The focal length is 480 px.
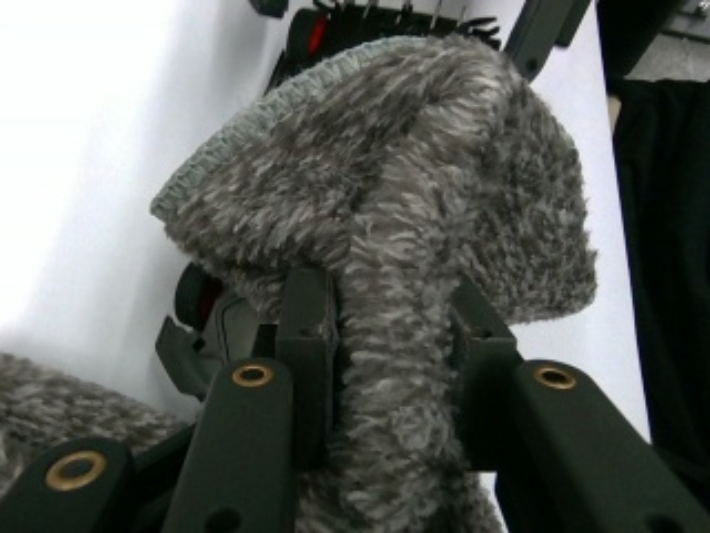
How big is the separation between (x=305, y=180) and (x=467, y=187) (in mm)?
29

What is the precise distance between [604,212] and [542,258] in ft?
0.35

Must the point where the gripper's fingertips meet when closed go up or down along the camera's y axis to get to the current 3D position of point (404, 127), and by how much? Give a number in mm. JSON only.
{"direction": "up", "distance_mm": 33}

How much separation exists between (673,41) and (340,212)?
4.577ft

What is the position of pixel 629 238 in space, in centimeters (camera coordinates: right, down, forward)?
(15.1, -1.5, 27.2)

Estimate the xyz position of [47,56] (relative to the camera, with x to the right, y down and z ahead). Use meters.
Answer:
(-0.113, -0.077, 0.171)

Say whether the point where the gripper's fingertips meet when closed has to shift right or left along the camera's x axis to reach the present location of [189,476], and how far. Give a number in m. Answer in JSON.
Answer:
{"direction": "left", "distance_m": 0.022}

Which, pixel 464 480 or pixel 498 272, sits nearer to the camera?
pixel 464 480

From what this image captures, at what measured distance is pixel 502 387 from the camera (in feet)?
0.25

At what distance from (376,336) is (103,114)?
0.477ft

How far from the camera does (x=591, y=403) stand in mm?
67

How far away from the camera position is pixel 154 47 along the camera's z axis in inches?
7.05

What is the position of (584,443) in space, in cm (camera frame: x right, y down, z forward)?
(2.8, 2.1, 5.9)

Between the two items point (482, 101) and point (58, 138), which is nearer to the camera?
point (482, 101)

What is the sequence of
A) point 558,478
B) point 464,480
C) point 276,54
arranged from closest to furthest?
point 558,478, point 464,480, point 276,54

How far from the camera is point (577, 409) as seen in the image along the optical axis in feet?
0.21

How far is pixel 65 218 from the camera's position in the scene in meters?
0.15

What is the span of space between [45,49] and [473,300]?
18.2cm

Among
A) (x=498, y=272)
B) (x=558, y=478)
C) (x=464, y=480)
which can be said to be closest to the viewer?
(x=558, y=478)

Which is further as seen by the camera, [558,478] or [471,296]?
[471,296]

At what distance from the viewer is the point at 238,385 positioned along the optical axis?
2.62 inches

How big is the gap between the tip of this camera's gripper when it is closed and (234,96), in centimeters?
10.8

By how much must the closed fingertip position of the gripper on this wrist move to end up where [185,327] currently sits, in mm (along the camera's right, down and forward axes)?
(-50, 9, 16)

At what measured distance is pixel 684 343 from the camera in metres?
0.24

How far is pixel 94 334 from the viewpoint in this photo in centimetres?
14.5

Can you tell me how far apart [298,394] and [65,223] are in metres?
0.12

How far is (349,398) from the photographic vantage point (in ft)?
0.25
